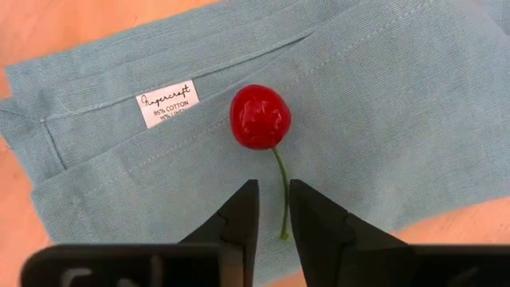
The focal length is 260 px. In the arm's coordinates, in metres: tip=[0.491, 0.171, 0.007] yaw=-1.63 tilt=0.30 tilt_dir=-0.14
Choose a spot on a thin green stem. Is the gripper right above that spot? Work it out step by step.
Thin green stem: at (284, 177)
Spot straight below the gripper: (276, 185)
Gap right in the image ≈ 0.004 m
Gap up in the image ≈ 0.004 m
Image right, in the arm's axes = (cos(yaw), sin(yaw)) = (cos(-1.63), sin(-1.63)) = (-0.059, -0.998)
Image up, in the arm's axes = (-sin(yaw), cos(yaw)) = (0.998, -0.059)
Move = gap right × image right + gap up × image up = 0.004 × (-0.059, -0.998) + 0.004 × (0.998, -0.059) = (0.004, -0.004) m
New position = tip + move = (0.491, 0.171) + (0.004, -0.004) = (0.495, 0.167) m
Length of the move = √(0.004² + (-0.004)²) = 0.006 m
Lined up (within 0.02 m)? 0.006 < 0.02, so yes
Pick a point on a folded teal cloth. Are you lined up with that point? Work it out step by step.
Folded teal cloth: at (382, 104)
Spot straight below the gripper: (276, 185)
Gap right in the image ≈ 0.045 m
Gap up in the image ≈ 0.036 m
Image right, in the arm's axes = (cos(yaw), sin(yaw)) = (cos(-1.63), sin(-1.63)) = (-0.059, -0.998)
Image up, in the arm's axes = (-sin(yaw), cos(yaw)) = (0.998, -0.059)
Move = gap right × image right + gap up × image up = 0.045 × (-0.059, -0.998) + 0.036 × (0.998, -0.059) = (0.033, -0.047) m
New position = tip + move = (0.491, 0.171) + (0.033, -0.047) = (0.524, 0.124) m
Length of the move = √(0.033² + (-0.047)²) = 0.057 m
Lined up (within 0.02 m)? 0.057 ≥ 0.02, so no
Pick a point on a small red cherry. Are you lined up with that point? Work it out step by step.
Small red cherry: at (259, 116)
Spot straight below the gripper: (276, 185)
Gap right in the image ≈ -0.008 m
Gap up in the image ≈ 0.030 m
Image right, in the arm's axes = (cos(yaw), sin(yaw)) = (cos(-1.63), sin(-1.63)) = (-0.059, -0.998)
Image up, in the arm's axes = (-sin(yaw), cos(yaw)) = (0.998, -0.059)
Move = gap right × image right + gap up × image up = -0.008 × (-0.059, -0.998) + 0.030 × (0.998, -0.059) = (0.030, 0.006) m
New position = tip + move = (0.491, 0.171) + (0.030, 0.006) = (0.521, 0.177) m
Length of the move = √(0.030² + 0.006²) = 0.031 m
Lined up (within 0.02 m)? 0.031 ≥ 0.02, so no
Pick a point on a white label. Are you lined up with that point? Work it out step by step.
White label: at (169, 102)
Spot straight below the gripper: (276, 185)
Gap right in the image ≈ -0.046 m
Gap up in the image ≈ 0.036 m
Image right, in the arm's axes = (cos(yaw), sin(yaw)) = (cos(-1.63), sin(-1.63)) = (-0.059, -0.998)
Image up, in the arm's axes = (-sin(yaw), cos(yaw)) = (0.998, -0.059)
Move = gap right × image right + gap up × image up = -0.046 × (-0.059, -0.998) + 0.036 × (0.998, -0.059) = (0.039, 0.044) m
New position = tip + move = (0.491, 0.171) + (0.039, 0.044) = (0.530, 0.215) m
Length of the move = √(0.039² + 0.044²) = 0.059 m
Lined up (within 0.02 m)? 0.059 ≥ 0.02, so no
